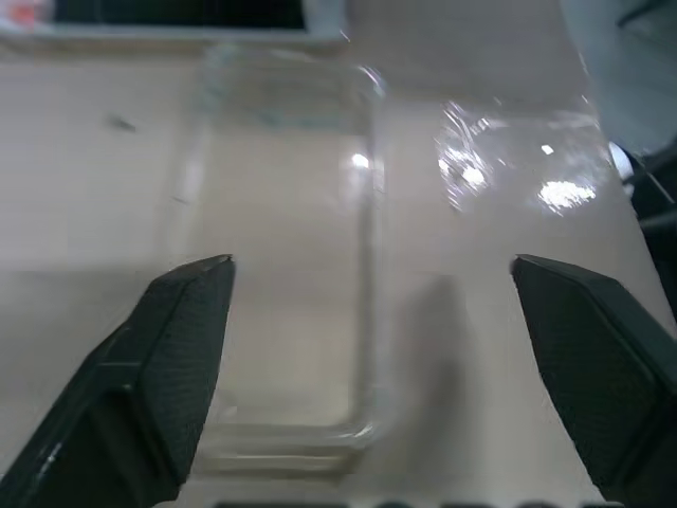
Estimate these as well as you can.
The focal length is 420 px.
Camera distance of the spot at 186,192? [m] 0.116 m
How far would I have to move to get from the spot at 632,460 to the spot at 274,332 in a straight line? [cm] 7.2 cm
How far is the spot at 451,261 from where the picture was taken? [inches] 4.6 in
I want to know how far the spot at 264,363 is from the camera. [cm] 9.6 cm
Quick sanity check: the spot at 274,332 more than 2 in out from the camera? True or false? True
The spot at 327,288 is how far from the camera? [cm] 10.8 cm
